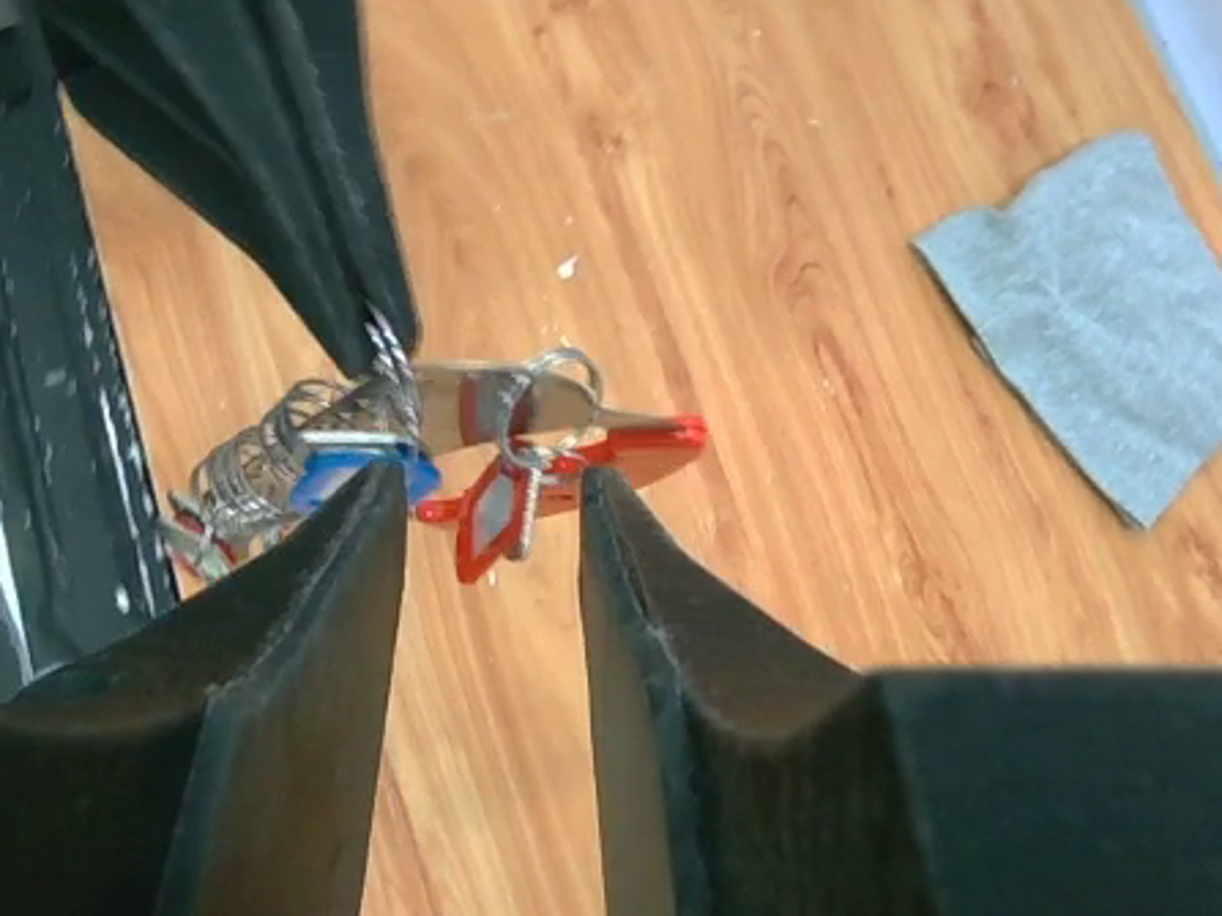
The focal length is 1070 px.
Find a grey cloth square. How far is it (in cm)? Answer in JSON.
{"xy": [1086, 288], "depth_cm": 62.9}
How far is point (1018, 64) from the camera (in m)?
0.698
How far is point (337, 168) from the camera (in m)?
0.164
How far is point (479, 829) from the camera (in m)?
0.472
